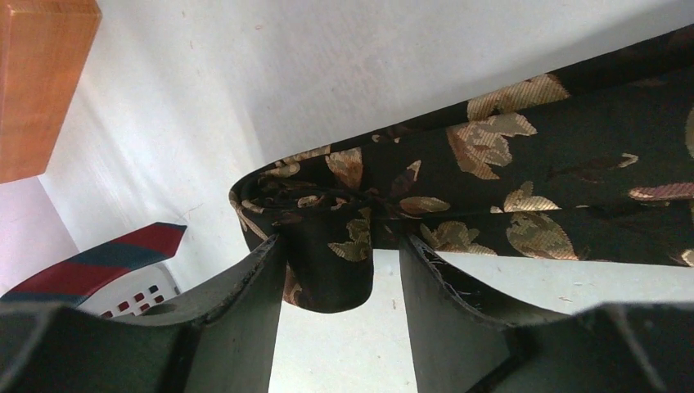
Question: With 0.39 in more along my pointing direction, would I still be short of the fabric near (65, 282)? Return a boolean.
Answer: True

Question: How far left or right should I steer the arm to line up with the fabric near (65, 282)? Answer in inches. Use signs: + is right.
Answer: -7.2

